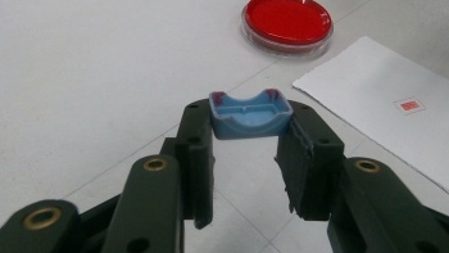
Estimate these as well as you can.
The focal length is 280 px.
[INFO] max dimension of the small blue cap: 2 cm
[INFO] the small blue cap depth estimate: 8 cm
